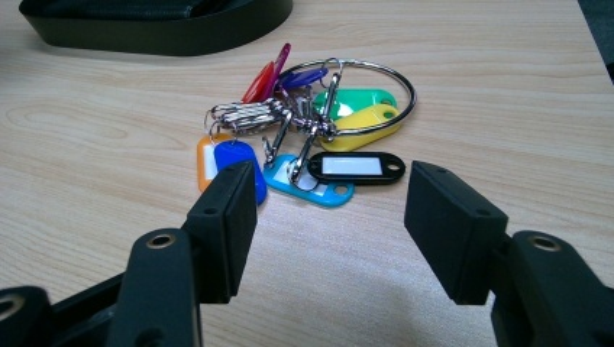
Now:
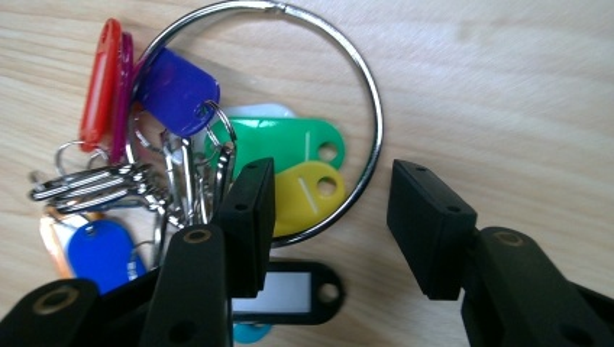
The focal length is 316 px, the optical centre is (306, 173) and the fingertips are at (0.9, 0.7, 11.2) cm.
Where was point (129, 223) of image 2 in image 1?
[254, 148]
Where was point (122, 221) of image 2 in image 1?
[250, 146]
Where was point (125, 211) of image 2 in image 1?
[253, 141]
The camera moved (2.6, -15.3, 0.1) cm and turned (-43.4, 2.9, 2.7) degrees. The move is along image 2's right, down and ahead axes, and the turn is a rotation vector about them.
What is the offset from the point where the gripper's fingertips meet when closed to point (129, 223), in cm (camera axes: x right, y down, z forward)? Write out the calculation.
In image 1: (254, 148)
Lens distortion: small
Without the rotation = (254, 148) rotated by (43.4, -2.9, -2.7) degrees = (197, -175)
Parallax in y = -175 - 223 = -398 px
Pixels from centre = -175 - 173 = -348 px
Depth = (focal length * move down - pixels from centre * move ahead) / parallax = (316 * (-15.3) - (-348) * 0.1) / (-398) = (-4834.8 - (-34.8)) / (-398) = -4800 / (-398) = 12.1 cm
Right of the camera = (x - centre x) * depth / focal length = (129 - 306) * 12.1 / 316 = -6.8 cm
Down from the camera = (y - centre y) * depth / focal length = (223 - 173) * 12.1 / 316 = 1.9 cm
Offset = (right, down, depth) - fingertips = (-6.8, 1.9, 12.1) - (0.9, 0.7, 11.2) = (-7.7, 1.2, 0.9) cm
Between the fingers? no
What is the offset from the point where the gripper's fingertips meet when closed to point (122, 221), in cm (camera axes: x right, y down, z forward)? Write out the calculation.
In image 1: (250, 146)
Lens distortion: small
Without the rotation = (250, 146) rotated by (43.4, -2.9, -2.7) degrees = (191, -179)
Parallax in y = -179 - 221 = -400 px
Pixels from centre = -179 - 173 = -352 px
Depth = (focal length * move down - pixels from centre * move ahead) / parallax = (316 * (-15.3) - (-352) * 0.1) / (-400) = (-4834.8 - (-35.2)) / (-400) = -4799.6 / (-400) = 12.0 cm
Right of the camera = (x - centre x) * depth / focal length = (122 - 306) * 12.0 / 316 = -7.0 cm
Down from the camera = (y - centre y) * depth / focal length = (221 - 173) * 12.0 / 316 = 1.8 cm
Offset = (right, down, depth) - fingertips = (-7.0, 1.8, 12.0) - (0.9, 0.7, 11.2) = (-7.9, 1.1, 0.8) cm
Between the fingers? no
